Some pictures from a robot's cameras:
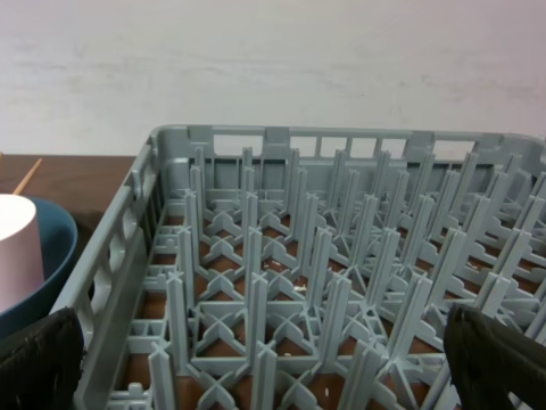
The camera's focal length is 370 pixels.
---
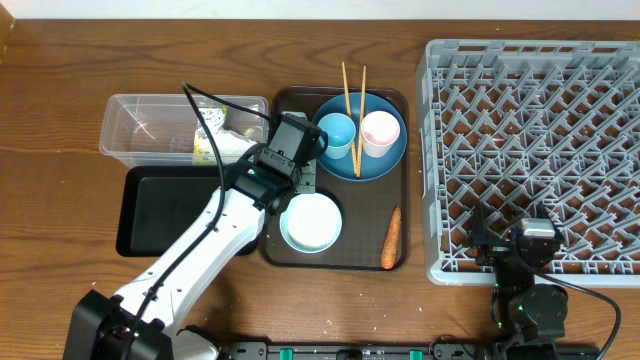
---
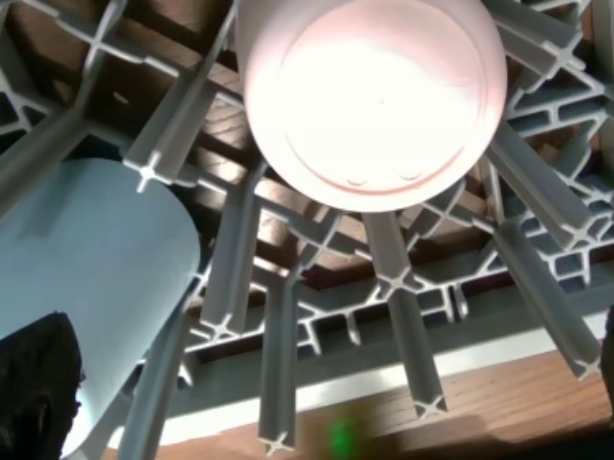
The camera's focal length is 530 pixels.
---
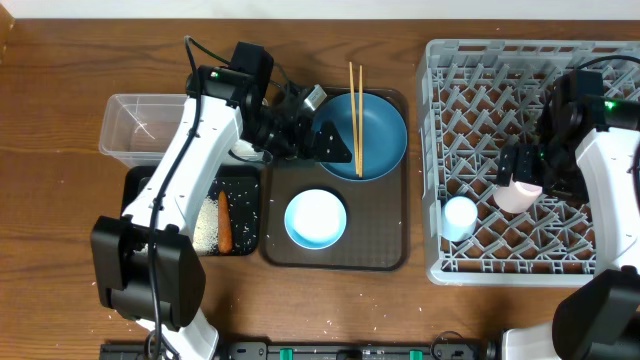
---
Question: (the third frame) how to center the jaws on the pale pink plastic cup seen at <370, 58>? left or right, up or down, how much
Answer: Right by 0.8 cm, then up by 4.5 cm

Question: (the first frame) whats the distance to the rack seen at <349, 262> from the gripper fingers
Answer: ~28.0 cm

